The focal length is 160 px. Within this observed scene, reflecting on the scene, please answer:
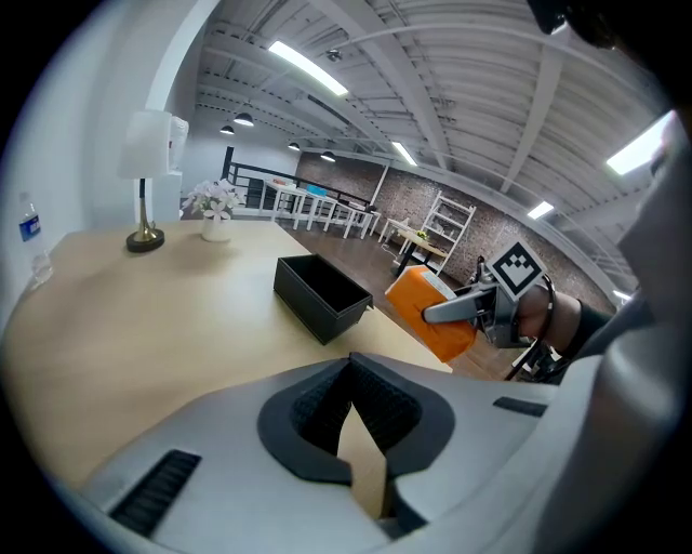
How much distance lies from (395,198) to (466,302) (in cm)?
532.0

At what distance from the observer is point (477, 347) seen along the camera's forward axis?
6.412 feet

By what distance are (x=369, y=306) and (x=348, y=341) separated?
0.142m

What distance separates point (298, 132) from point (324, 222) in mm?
3387

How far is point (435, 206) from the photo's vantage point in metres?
4.109

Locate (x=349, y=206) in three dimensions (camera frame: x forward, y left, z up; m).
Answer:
(3.684, -0.043, 1.680)

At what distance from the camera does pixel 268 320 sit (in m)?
0.315

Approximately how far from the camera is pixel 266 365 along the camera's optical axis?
0.237 meters

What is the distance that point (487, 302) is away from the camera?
18.9 cm

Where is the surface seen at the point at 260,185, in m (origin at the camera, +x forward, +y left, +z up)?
(3.189, 2.008, 2.093)

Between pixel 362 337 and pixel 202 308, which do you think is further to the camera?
pixel 362 337

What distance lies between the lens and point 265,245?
0.581 meters

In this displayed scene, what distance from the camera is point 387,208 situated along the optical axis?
4.909m

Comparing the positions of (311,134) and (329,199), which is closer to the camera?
(329,199)

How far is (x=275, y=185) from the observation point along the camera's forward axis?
2.322m

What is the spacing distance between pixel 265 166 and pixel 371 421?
630.6 cm

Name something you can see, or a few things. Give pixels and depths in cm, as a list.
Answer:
- low box (307, 307): 32.4 cm
- pack (417, 293): 24.7 cm

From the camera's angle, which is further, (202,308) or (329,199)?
(329,199)
